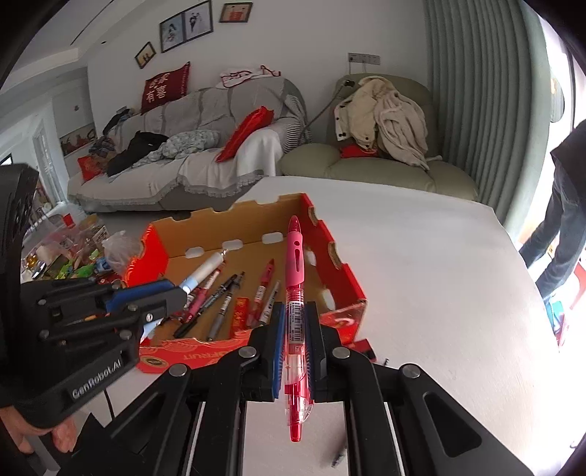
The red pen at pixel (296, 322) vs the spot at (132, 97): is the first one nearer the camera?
Yes

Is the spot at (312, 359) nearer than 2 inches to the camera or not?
No

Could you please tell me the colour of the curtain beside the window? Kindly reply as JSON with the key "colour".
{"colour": "grey"}

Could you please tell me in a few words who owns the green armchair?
Sorry, the photo can't show that.

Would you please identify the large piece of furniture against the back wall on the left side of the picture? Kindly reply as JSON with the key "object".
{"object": "sofa"}

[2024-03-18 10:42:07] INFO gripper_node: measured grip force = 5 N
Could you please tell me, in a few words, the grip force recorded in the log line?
5 N

